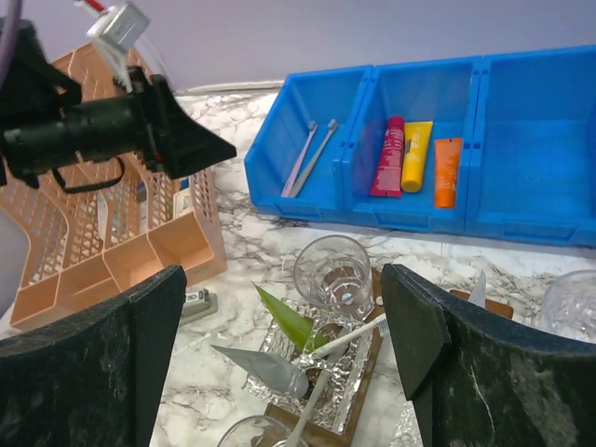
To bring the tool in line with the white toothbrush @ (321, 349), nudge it right.
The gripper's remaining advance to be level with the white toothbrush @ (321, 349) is 49 millimetres.
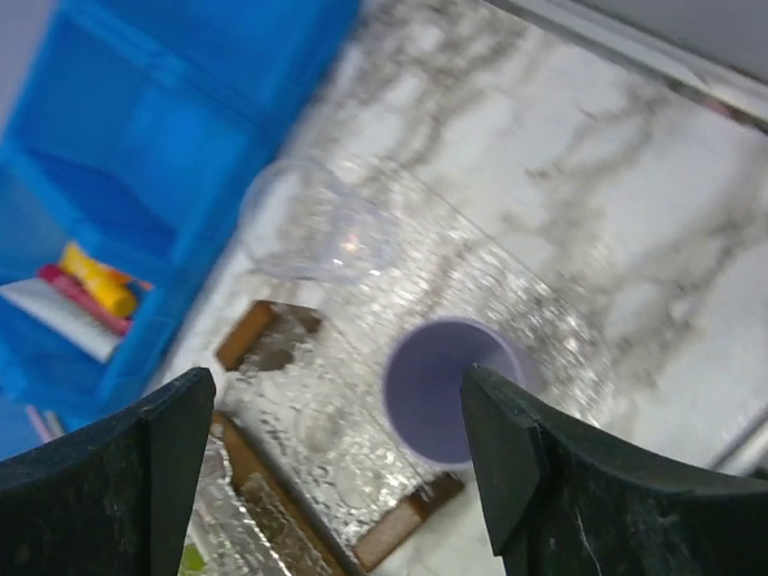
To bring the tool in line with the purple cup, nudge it right.
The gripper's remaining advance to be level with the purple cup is 85 millimetres.
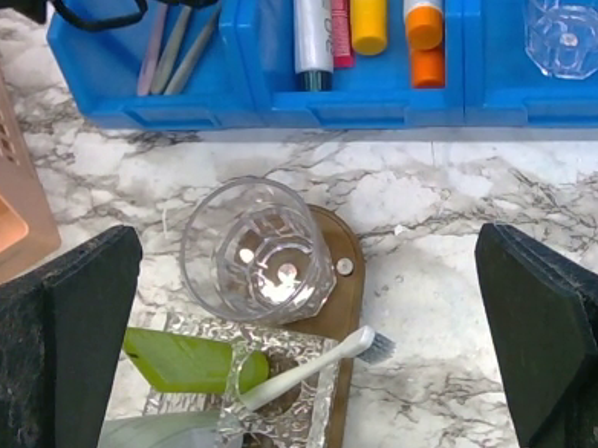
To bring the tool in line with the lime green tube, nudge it left.
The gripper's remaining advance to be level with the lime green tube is 31 millimetres.
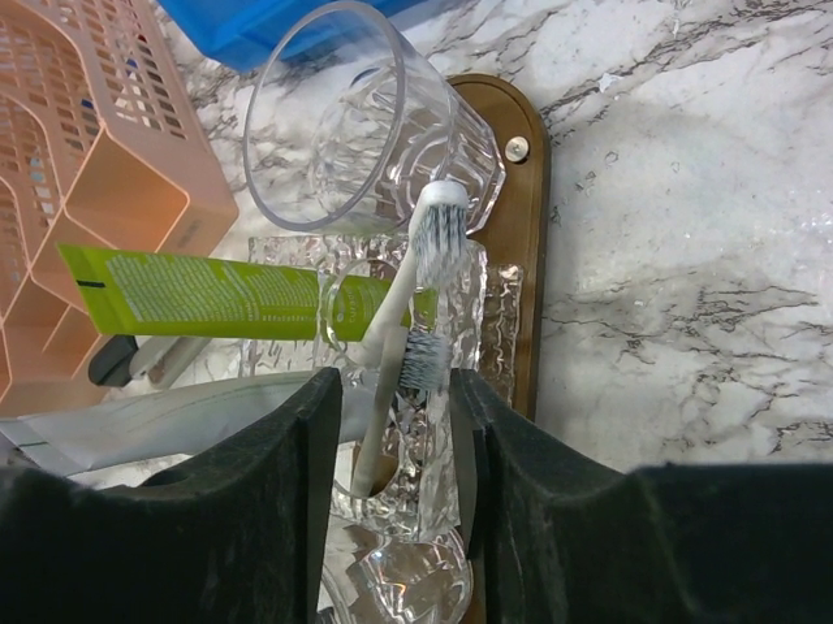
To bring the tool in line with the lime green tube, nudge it left.
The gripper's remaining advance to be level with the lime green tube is 21 millimetres.
